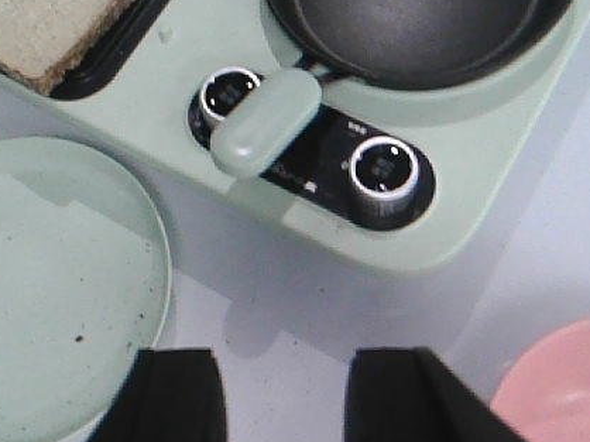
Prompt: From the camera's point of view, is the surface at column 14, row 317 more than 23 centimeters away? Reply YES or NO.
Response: YES

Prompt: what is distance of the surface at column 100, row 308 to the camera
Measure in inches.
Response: 15.3 inches or so.

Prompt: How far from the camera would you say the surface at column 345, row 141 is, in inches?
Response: Its depth is about 13.9 inches.

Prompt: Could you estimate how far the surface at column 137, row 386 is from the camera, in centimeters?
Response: Close to 10.8 centimeters.

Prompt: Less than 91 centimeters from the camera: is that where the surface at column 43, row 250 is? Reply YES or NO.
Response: YES

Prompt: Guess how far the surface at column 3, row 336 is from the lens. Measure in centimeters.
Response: Depth: 38.8 centimeters.

